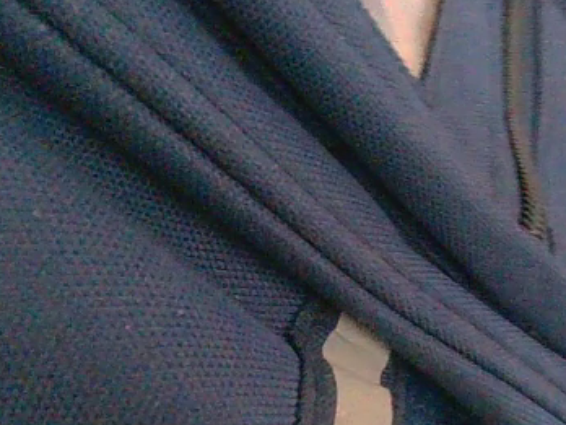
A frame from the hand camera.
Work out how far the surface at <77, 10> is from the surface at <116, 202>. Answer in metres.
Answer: 0.020 m
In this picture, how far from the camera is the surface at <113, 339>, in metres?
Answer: 0.065 m
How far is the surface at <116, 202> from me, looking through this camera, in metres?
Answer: 0.075 m
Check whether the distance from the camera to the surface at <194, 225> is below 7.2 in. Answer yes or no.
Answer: yes
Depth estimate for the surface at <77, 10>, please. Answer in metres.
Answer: 0.072 m
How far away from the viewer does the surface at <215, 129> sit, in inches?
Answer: 3.1 in
